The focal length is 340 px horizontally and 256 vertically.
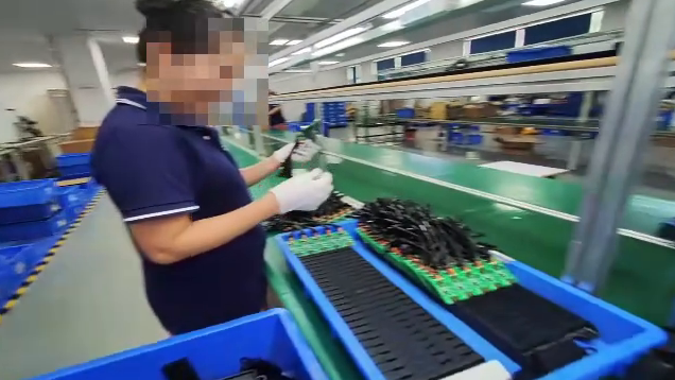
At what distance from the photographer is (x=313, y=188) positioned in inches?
23.25

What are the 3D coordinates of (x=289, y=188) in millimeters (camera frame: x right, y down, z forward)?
(-84, -4, 577)

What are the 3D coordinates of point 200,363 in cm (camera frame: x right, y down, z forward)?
(-21.8, 36.4, 54.1)

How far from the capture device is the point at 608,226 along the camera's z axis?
0.489m

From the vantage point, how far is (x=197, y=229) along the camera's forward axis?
1.712 ft

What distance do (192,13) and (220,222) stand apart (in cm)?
46.5

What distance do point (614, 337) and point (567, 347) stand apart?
0.249ft

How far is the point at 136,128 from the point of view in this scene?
1.641 feet

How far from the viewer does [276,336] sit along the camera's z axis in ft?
1.907

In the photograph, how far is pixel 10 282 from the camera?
1889mm

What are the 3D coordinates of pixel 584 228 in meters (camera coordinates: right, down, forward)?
(0.362, 0.075, 0.513)

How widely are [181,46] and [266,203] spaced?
37.5 cm

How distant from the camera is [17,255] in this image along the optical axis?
6.910 feet

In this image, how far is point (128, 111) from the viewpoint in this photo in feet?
1.654

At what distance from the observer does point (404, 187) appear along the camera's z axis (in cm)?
149.3
